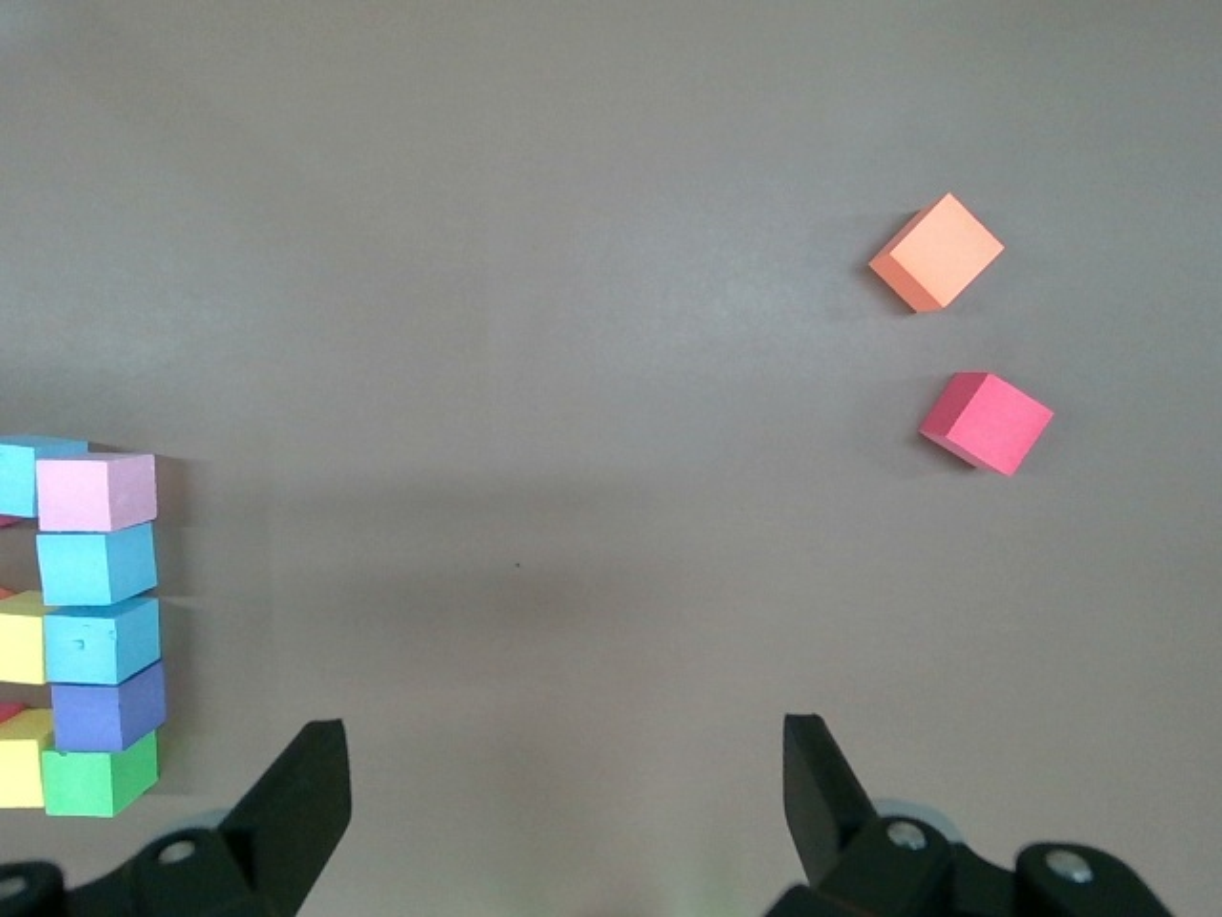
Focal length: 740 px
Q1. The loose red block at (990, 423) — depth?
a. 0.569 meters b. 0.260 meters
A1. a

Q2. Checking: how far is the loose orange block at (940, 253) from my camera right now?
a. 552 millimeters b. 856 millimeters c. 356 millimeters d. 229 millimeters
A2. a

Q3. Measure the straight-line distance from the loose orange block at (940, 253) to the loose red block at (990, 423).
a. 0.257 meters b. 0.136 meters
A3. b

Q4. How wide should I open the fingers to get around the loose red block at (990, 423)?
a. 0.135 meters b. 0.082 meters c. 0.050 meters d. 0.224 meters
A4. b

